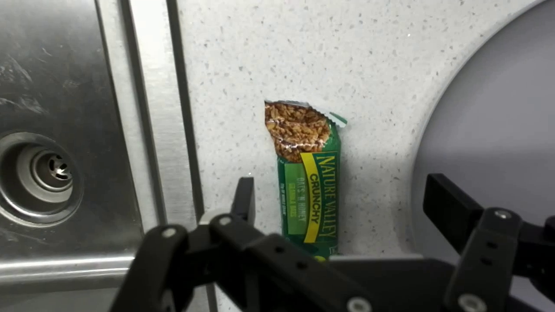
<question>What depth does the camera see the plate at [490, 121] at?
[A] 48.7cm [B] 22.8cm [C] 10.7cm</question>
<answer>B</answer>
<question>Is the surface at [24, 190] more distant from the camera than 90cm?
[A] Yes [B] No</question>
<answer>B</answer>
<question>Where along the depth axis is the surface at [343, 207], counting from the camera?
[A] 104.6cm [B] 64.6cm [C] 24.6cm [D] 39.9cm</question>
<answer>C</answer>
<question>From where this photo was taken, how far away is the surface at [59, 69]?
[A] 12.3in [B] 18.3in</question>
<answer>A</answer>
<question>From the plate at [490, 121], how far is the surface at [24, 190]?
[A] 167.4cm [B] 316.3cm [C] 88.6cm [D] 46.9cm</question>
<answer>D</answer>
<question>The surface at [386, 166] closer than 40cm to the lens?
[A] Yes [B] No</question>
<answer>A</answer>
